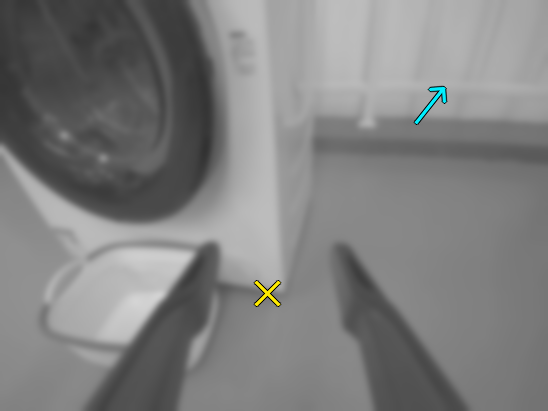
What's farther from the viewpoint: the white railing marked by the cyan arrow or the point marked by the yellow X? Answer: white railing marked by the cyan arrow
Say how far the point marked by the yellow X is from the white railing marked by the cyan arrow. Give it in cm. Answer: 95.9
